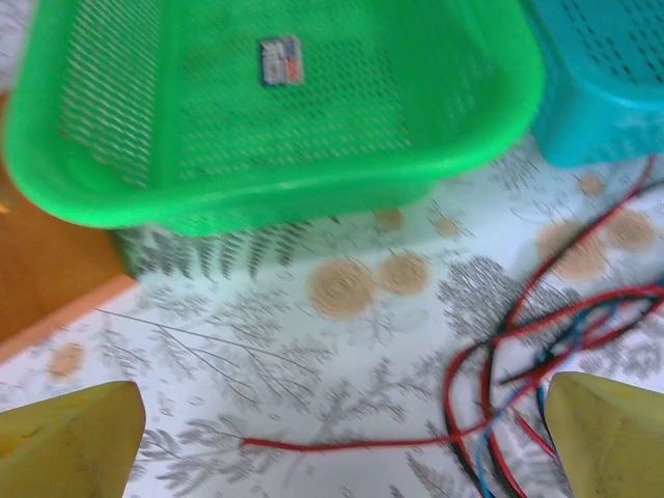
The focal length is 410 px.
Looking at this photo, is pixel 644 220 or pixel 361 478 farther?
pixel 644 220

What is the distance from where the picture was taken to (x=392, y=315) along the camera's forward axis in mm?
245

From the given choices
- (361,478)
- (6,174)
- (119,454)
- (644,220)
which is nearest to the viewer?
(119,454)

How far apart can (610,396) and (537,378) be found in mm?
164

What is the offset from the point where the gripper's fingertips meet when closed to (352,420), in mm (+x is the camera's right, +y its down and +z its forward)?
(7, 60, 129)

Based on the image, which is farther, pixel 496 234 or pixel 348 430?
pixel 496 234

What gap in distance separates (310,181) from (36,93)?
15.7cm

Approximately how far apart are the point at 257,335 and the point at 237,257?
5.5cm

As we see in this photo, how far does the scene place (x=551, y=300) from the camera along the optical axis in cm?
24.1

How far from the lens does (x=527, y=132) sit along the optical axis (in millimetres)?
292

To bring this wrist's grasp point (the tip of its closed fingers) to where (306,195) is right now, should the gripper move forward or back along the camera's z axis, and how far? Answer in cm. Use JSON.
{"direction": "forward", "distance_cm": 8.6}

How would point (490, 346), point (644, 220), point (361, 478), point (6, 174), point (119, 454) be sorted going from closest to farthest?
point (119, 454), point (361, 478), point (490, 346), point (644, 220), point (6, 174)

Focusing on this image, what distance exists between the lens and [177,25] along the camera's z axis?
355 mm

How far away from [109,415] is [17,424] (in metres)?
0.01

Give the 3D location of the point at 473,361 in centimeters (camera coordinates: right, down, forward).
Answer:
(7.9, 6.4, 23.1)

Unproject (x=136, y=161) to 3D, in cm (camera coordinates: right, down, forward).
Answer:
(-13.5, -6.0, 27.2)

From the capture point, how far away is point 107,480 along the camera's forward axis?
81 mm

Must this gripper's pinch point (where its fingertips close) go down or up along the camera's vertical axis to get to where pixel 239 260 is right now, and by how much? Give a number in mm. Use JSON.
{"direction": "up", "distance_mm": 27}

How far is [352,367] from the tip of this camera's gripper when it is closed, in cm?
14.5

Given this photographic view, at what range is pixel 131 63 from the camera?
290 mm

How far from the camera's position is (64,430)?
71 millimetres

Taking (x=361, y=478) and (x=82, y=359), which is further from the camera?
(x=82, y=359)

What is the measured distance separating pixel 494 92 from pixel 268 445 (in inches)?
8.64

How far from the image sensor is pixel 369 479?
21.0cm

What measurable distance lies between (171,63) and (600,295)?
35.9 centimetres

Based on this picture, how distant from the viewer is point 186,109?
0.32m

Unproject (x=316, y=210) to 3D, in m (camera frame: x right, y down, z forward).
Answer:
(-0.011, -0.024, 0.246)
